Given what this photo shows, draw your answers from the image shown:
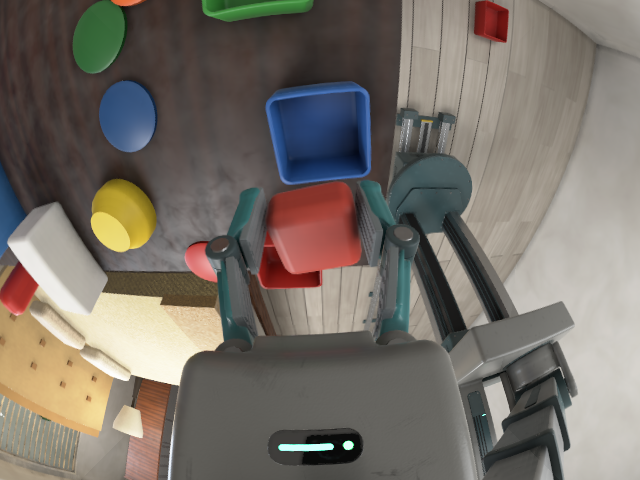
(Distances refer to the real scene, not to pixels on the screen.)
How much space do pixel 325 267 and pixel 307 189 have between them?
0.048 meters

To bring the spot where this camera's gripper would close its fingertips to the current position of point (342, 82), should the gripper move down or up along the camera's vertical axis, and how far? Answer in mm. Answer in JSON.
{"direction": "up", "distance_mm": 141}

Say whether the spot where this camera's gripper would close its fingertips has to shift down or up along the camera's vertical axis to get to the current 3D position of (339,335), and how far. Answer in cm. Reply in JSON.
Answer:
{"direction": "down", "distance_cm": 3.9}

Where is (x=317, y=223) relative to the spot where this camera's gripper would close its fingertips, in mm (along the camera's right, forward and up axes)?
(4, -8, -6)

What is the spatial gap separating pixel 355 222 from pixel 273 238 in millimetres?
45

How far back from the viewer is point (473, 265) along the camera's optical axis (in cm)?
87.1

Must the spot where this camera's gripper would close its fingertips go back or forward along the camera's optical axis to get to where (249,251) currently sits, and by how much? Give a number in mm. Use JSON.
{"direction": "back", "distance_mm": 26}

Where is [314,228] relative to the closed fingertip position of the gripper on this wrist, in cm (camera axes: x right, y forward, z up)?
(0.2, -0.6, -0.8)

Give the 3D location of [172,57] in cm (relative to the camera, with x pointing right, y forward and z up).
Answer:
(-15.8, 18.4, 19.6)

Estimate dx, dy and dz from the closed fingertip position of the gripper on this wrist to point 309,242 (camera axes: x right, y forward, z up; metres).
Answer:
(-0.001, 0.001, -0.016)

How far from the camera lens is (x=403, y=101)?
0.977 meters

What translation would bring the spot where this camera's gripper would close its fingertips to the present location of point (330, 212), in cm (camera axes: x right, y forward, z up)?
(1.0, -1.1, -0.1)

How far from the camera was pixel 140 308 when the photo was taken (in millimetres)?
983

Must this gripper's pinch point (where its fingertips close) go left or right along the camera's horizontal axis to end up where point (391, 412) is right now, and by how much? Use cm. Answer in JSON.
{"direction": "right", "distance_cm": 2.0}

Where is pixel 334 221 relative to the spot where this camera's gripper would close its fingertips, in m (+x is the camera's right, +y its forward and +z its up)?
(0.012, -0.009, -0.005)

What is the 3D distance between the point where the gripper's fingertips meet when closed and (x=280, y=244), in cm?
2.4

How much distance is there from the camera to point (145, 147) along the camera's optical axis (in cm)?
25.1

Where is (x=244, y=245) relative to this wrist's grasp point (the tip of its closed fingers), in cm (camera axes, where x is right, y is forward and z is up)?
(-2.8, -2.9, -1.7)

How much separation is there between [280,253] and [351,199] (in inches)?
2.02

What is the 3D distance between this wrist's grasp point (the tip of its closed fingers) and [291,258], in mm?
29
